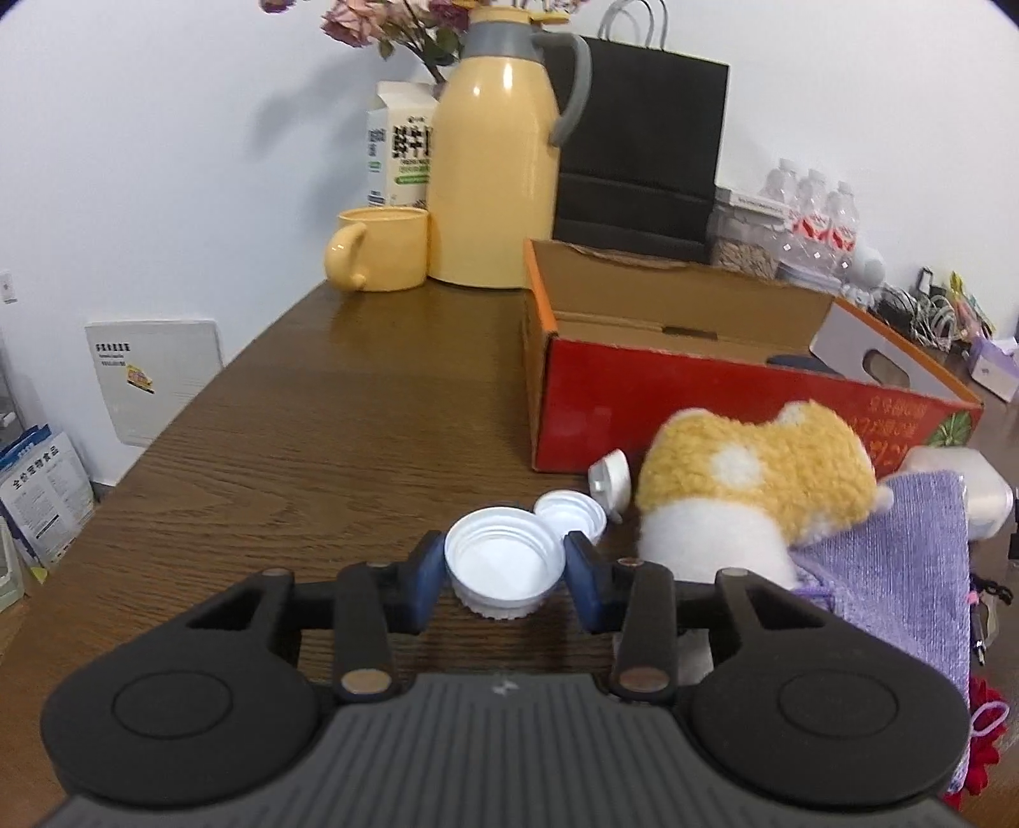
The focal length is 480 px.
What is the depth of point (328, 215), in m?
0.68
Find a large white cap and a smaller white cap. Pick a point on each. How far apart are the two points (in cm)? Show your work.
Large white cap: at (504, 564), depth ≈ 14.1 cm
Smaller white cap: at (574, 513), depth ≈ 19.4 cm
Offset in the image plane ≈ 2.9 cm
Depth offset = 19.4 - 14.1 = 5.3 cm
Total distance = sqrt(offset in the image plane^2 + depth offset^2) = sqrt(2.9^2 + 5.3^2) = 6.0 cm
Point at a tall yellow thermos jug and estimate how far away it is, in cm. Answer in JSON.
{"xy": [494, 160], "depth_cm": 41.0}
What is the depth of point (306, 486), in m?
0.21
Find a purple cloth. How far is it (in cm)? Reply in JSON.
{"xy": [892, 561], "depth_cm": 14.2}
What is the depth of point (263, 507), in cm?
19.5
